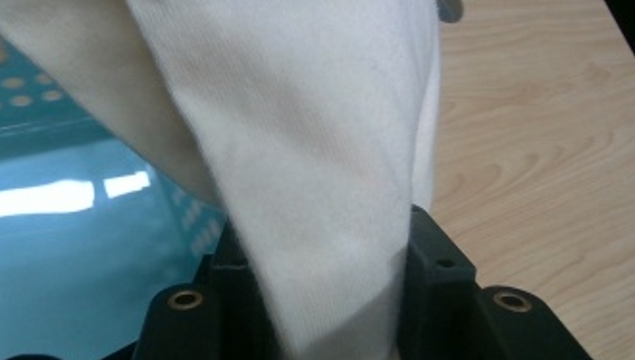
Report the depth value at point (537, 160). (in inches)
15.2 inches.

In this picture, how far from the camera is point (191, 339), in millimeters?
58 millimeters.

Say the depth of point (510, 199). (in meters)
0.358 meters.

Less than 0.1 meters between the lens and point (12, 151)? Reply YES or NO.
NO.

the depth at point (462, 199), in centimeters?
33.7 centimeters.

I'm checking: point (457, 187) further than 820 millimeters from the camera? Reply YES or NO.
NO.

